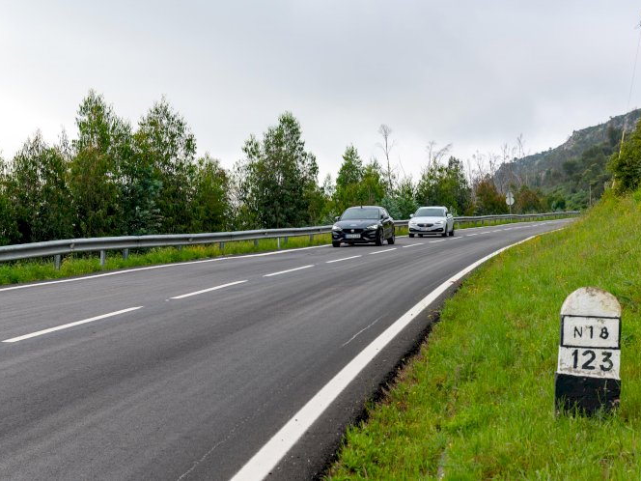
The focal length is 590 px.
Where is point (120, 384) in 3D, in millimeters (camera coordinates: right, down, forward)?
(-1602, 1154, 4765)

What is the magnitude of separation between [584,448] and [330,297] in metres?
6.17

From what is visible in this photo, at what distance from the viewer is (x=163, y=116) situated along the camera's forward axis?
64.9m

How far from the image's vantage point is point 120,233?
48.0 metres

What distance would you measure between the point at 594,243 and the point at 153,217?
43588mm

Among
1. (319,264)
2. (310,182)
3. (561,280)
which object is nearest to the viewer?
(561,280)

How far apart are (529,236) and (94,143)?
144 feet

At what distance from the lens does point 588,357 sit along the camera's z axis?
3675mm

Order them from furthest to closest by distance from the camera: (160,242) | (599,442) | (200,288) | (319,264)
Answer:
1. (160,242)
2. (319,264)
3. (200,288)
4. (599,442)

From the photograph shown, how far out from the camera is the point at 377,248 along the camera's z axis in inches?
809

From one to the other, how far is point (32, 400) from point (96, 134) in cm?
5712

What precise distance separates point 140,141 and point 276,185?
15.2 meters

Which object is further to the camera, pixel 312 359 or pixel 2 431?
pixel 312 359

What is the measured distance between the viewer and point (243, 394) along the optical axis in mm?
4605

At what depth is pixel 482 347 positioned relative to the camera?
5557 millimetres

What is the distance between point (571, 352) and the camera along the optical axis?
369 centimetres

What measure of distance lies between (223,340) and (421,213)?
25.0 metres

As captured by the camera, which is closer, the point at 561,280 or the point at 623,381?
the point at 623,381

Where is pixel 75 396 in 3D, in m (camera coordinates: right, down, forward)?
(-1.84, 1.17, 4.47)

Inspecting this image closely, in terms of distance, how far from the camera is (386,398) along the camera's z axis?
4623 mm

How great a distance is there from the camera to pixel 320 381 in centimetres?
500

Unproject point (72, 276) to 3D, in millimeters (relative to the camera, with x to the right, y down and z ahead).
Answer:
(-5231, 765, 12600)

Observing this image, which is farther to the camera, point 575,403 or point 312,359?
point 312,359
